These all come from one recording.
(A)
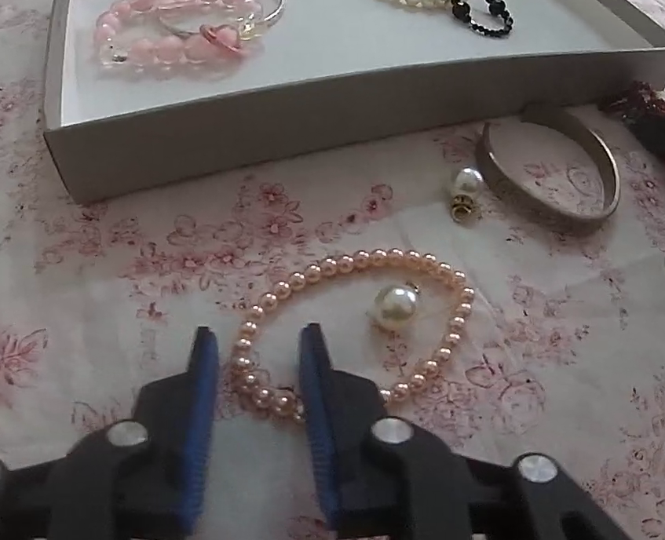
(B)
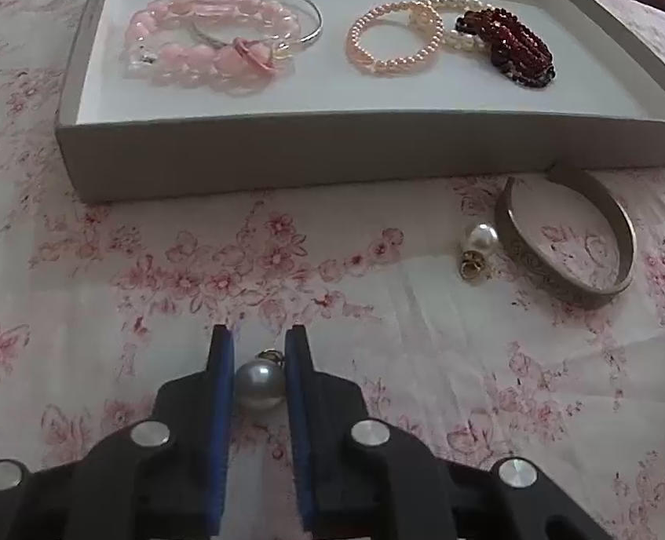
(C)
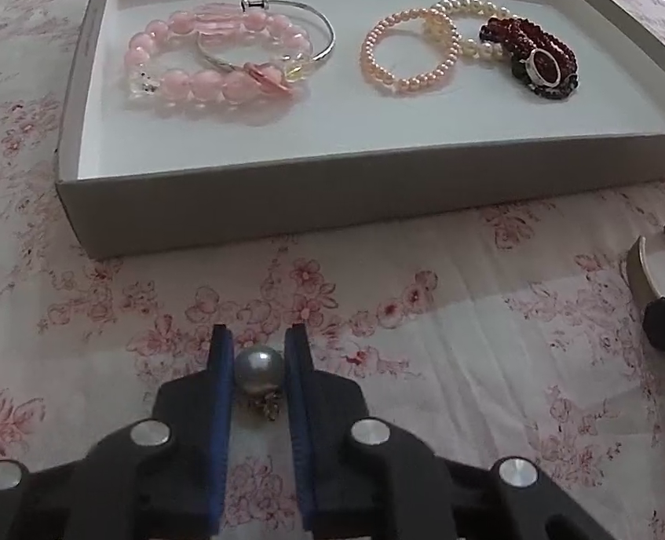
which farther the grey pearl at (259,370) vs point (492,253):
point (492,253)
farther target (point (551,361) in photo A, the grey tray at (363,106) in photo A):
the grey tray at (363,106) in photo A
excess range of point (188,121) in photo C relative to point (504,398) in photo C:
1.8 inches
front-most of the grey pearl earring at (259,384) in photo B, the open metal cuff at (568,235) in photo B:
the grey pearl earring
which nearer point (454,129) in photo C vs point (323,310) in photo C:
point (323,310) in photo C
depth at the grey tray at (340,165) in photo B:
6.3 inches
